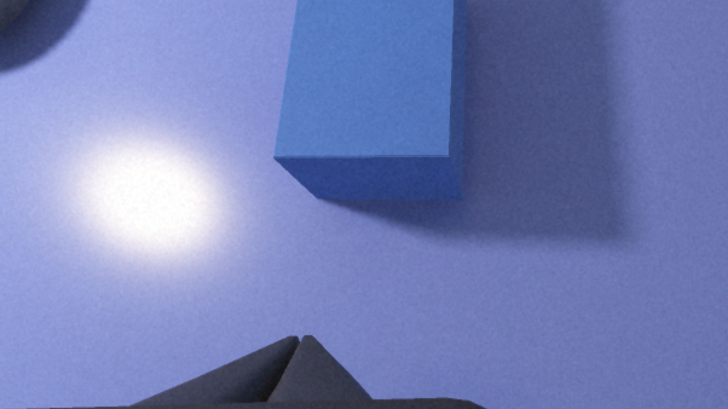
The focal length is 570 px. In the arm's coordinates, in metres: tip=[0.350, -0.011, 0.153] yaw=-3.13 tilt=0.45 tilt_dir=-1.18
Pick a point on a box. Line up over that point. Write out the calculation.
Box: pixel (377, 65)
Spot straight below the gripper: (390, 365)
Offset right in the image ≈ 0.011 m, ignoring height (the point only appears left of the landing spot because of the viewpoint)
Offset up in the image ≈ 0.126 m
Image right, in the arm's axes = (cos(yaw), sin(yaw)) = (cos(-3.13), sin(-3.13)) = (-1.000, -0.012)
Image up, in the arm's axes = (-sin(yaw), cos(yaw)) = (0.012, -1.000)
Move = offset right * image right + offset up * image up = 0.011 * (-1.000, -0.012) + 0.126 * (0.012, -1.000) = (-0.009, -0.126) m
Target = tip + move = (0.350, -0.011) + (-0.009, -0.126) = (0.341, -0.137) m
Distance to move = sqrt((-0.009)^2 + (-0.126)^2) = 0.126 m
Lined up already (within 0.02 m)? 0.126 >= 0.02, so no
